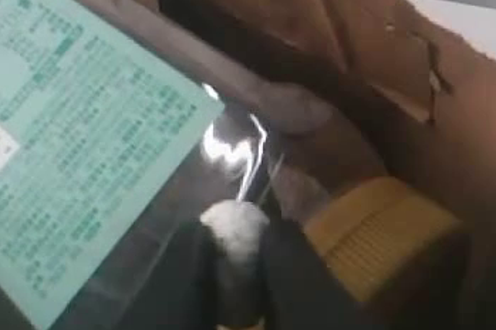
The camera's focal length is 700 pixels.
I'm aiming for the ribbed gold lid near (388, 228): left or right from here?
right

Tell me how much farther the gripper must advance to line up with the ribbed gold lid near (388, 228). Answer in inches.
1.4 inches.

